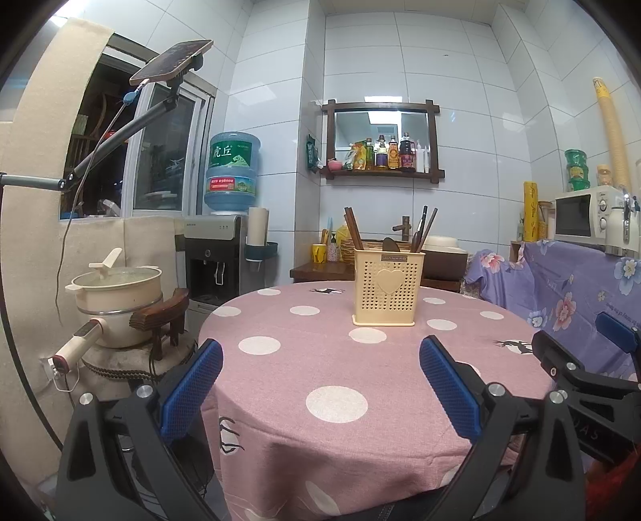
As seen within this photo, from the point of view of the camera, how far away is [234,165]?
3.298ft

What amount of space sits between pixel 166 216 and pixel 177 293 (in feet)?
1.98

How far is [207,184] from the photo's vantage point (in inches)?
40.66

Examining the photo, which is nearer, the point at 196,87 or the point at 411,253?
the point at 411,253

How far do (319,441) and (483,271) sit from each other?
101.2 centimetres

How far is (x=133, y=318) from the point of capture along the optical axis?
0.41 metres

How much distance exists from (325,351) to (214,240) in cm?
82.9

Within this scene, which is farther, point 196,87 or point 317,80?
point 317,80

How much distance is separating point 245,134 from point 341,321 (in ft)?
3.20

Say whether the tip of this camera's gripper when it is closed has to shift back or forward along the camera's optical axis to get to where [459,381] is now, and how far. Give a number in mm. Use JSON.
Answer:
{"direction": "back", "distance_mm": 59}

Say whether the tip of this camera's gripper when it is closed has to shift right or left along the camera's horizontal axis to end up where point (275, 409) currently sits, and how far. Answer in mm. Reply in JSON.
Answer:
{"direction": "left", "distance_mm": 50}

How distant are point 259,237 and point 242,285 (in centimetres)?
23.0

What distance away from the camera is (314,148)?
1.25 meters

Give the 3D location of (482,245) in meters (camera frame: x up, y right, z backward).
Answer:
(0.149, 1.020, -1.309)

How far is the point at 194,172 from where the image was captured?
1121 millimetres

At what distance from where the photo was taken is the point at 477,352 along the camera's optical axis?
0.35 meters

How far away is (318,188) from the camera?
1506 mm

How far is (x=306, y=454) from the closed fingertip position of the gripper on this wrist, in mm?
155

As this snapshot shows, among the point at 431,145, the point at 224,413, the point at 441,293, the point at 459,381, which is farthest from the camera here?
the point at 431,145

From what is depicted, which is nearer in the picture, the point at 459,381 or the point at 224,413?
the point at 459,381

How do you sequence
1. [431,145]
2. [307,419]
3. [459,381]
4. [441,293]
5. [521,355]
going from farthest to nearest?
[431,145] → [441,293] → [521,355] → [307,419] → [459,381]

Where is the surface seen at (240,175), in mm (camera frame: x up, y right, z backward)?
(430, -368, -1035)

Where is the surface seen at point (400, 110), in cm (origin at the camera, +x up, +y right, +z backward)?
(103.5, 51.5, -129.7)

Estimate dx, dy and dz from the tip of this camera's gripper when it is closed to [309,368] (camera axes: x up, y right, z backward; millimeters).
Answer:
(-106, -16, -199)

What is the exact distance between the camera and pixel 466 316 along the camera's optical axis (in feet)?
1.75

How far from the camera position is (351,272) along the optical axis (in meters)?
1.13

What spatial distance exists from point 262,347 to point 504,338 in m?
0.47
